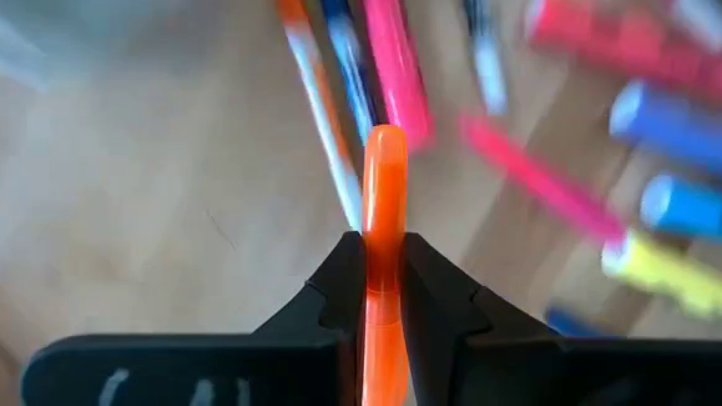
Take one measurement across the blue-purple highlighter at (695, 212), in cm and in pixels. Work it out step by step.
Real size ~ 2.1 cm
Endpoints: (690, 235), (702, 187)
Apparent size = sqrt((702 - 690)**2 + (235 - 187)**2) = 49 px
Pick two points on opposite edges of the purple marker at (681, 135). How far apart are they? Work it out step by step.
Real size ~ 2.2 cm
Endpoints: (674, 156), (692, 106)
Apparent size = sqrt((692 - 674)**2 + (156 - 106)**2) = 53 px
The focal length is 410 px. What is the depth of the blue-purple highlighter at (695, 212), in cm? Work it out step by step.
Depth = focal length * real size / apparent size = 410 * 2.1 / 49 = 17.6 cm
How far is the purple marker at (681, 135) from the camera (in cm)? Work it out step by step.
Depth = focal length * real size / apparent size = 410 * 2.2 / 53 = 17.0 cm
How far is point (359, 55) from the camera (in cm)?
17.3
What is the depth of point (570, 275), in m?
0.185
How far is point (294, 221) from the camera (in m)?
0.192
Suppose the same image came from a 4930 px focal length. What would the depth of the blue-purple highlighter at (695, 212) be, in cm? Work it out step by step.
Depth = focal length * real size / apparent size = 4930 * 2.1 / 49 = 211.3 cm
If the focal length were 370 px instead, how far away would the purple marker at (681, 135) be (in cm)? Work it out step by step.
Depth = focal length * real size / apparent size = 370 * 2.2 / 53 = 15.4 cm
